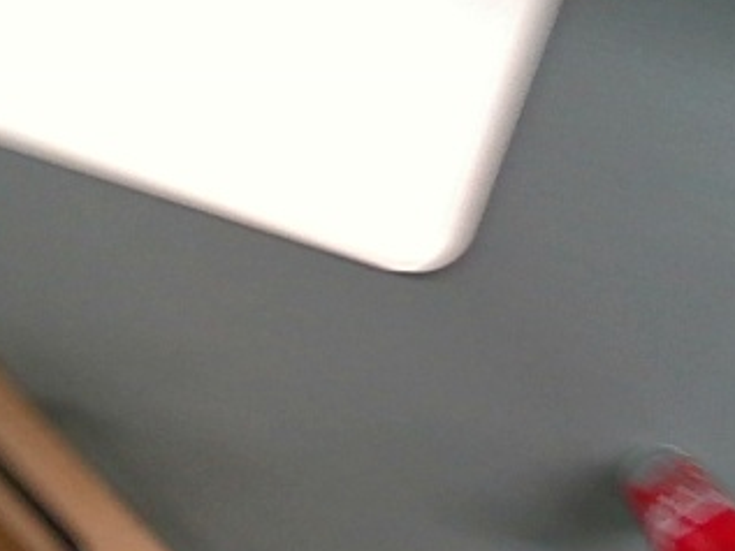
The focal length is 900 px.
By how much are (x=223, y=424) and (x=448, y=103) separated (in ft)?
0.811

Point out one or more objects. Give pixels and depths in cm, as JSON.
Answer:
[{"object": "cream tray", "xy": [237, 8], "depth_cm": 55.5}, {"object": "red bottle", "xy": [710, 549], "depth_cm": 43.5}]

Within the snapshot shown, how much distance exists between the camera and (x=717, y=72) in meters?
0.534

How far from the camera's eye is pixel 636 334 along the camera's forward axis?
1.799ft

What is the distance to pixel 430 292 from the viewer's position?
1.830 ft

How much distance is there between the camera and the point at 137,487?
0.584 metres

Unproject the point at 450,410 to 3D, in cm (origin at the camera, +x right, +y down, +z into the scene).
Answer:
(5.3, 8.6, 56.2)

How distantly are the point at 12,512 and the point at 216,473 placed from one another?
0.458 ft

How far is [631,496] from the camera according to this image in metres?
0.553

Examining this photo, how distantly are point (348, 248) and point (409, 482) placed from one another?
0.155 metres

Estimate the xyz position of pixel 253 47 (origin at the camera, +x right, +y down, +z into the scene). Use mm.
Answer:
(-69, -138, 556)

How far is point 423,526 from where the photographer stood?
569 millimetres

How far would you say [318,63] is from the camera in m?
0.553

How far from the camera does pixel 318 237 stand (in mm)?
561

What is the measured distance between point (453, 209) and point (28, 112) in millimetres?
274

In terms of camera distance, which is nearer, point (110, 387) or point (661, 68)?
point (661, 68)
